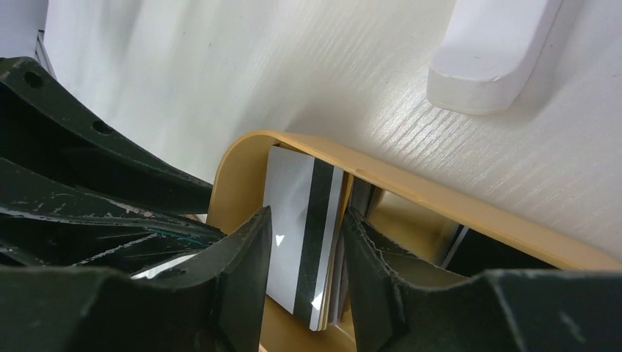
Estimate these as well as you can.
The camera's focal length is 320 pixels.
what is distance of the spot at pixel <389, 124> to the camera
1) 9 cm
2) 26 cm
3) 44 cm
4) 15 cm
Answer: 4) 15 cm
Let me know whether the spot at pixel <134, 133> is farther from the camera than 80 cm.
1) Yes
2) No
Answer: 2) No
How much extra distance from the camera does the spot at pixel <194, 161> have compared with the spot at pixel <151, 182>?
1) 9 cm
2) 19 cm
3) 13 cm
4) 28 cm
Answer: 1) 9 cm
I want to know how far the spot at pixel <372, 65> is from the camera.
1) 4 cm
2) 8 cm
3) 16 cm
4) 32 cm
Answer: 3) 16 cm
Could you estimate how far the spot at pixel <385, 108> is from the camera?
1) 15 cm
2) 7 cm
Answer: 1) 15 cm
